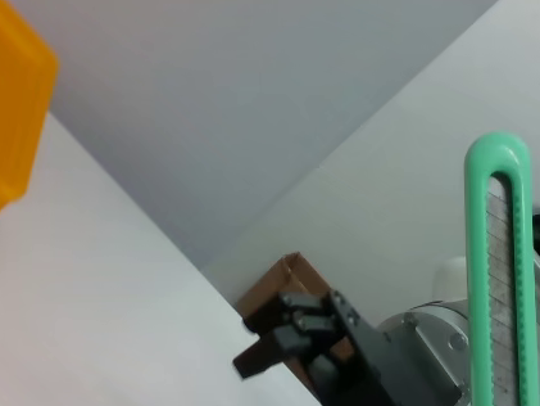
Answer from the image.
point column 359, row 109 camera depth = 0.81 m.
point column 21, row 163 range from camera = 0.39 m.
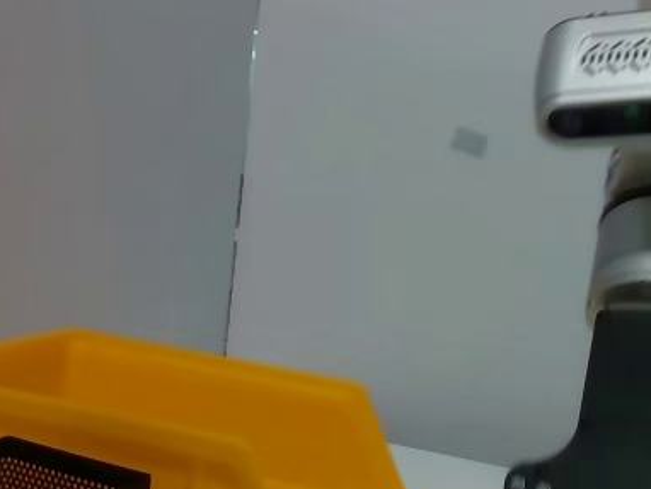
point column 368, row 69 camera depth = 0.92 m.
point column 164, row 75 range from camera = 0.79 m.
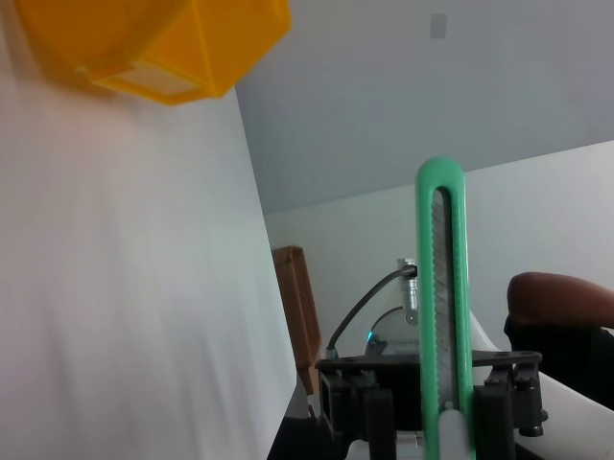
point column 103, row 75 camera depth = 0.29 m.
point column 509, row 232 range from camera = 2.48 m.
